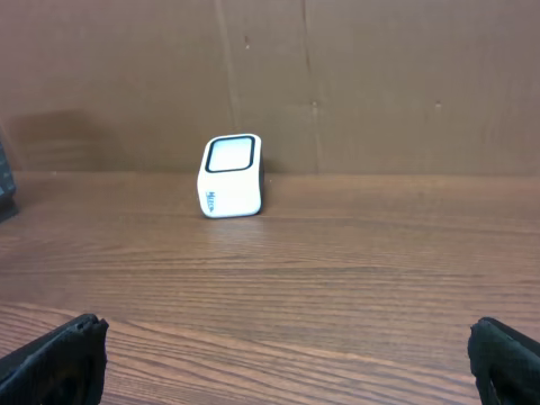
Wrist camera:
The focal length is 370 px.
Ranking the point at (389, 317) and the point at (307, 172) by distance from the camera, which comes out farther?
The point at (307, 172)
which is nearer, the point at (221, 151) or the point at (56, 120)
The point at (221, 151)
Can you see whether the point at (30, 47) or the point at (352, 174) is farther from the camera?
The point at (30, 47)
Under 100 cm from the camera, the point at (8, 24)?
Yes
